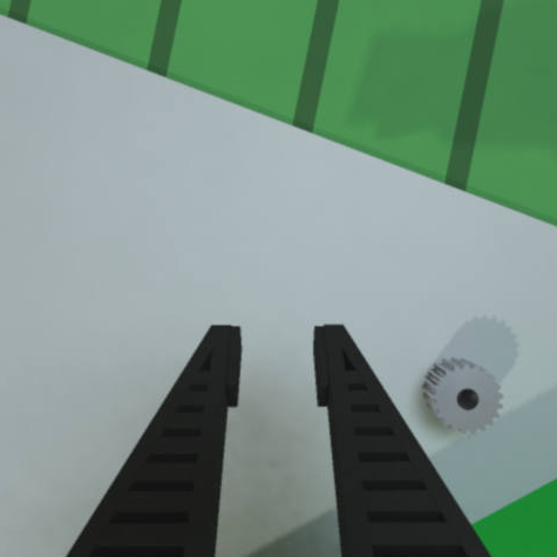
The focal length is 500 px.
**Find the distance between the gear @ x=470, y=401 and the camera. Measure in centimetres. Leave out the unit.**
16.7

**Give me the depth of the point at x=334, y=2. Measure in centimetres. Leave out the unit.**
18.4

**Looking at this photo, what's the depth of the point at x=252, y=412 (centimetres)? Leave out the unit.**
18.2

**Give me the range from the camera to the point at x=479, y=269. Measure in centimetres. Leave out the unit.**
17.7

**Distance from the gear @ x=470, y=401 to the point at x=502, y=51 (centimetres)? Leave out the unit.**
12.6

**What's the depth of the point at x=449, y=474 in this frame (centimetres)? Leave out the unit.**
17.7

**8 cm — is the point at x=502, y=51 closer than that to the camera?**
no

